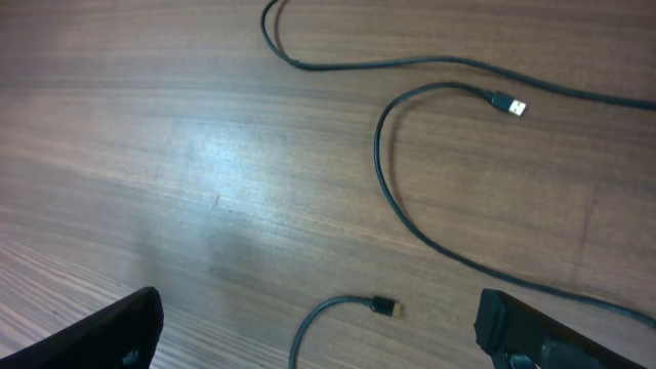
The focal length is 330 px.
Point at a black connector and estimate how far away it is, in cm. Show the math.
Pixel: (385, 306)
Endpoints: (371, 302), (399, 309)
Apparent span = √((399 - 371)² + (309 - 302)²) = 29 px
Physical span ≈ 2.9 cm
Distance from the camera = focal length × physical span / apparent span = 330 × 2.9 / 29 = 33.0 cm
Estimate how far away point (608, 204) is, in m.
0.30
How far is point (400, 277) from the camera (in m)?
0.33
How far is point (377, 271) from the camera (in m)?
0.34
